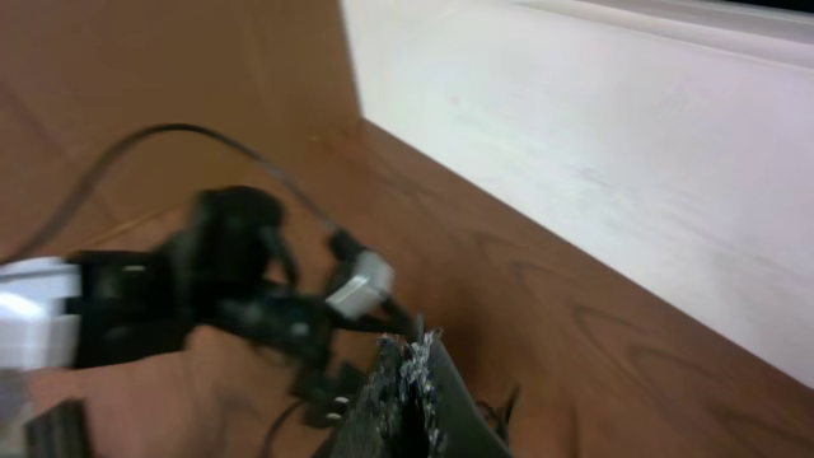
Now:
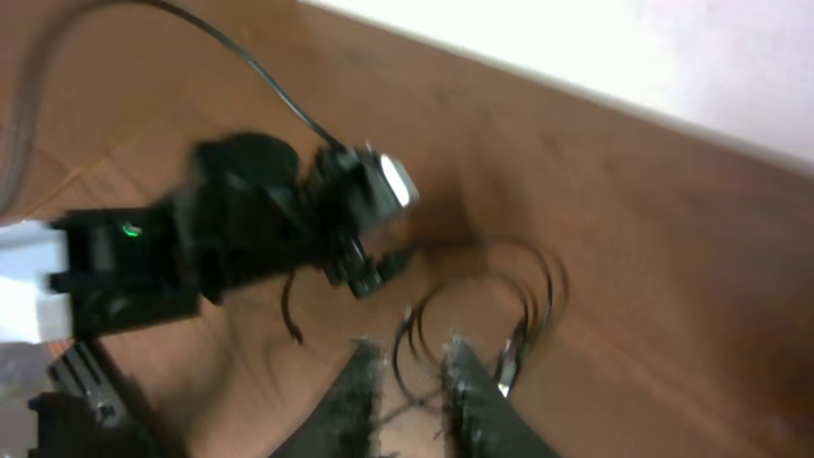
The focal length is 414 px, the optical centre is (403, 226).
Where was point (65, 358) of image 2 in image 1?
[48, 418]
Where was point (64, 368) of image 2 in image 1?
[42, 430]
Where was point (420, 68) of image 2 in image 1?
[464, 206]
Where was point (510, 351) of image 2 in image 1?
out of view
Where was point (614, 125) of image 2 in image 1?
[643, 307]
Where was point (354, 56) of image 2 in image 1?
[405, 181]
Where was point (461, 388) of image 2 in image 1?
on the gripper
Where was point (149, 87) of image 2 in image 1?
[216, 166]
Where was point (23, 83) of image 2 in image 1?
[114, 145]
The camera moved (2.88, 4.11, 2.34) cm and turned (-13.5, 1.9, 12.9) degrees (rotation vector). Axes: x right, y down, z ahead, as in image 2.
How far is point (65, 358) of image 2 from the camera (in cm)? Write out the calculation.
In image 1: (48, 418)
Lens distortion: small
Corrected for the turn = (48, 418) rotated by (13.5, -1.9, -12.9) degrees = (98, 382)
Shift in x = 98 - 65 = 33 px
Pixels from centre = 98 - 403 = -305 px
Depth = (focal length * move right - pixels from centre * move ahead) / shift = (414 * 2.88 - (-305) * 2.34) / 33 = (1192.32 - (-713.7)) / 33 = 1906.02 / 33 = 57.8 cm
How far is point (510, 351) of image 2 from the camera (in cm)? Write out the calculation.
In image 1: out of view, so can't triangulate
Depth by eye ~ 46.8 cm
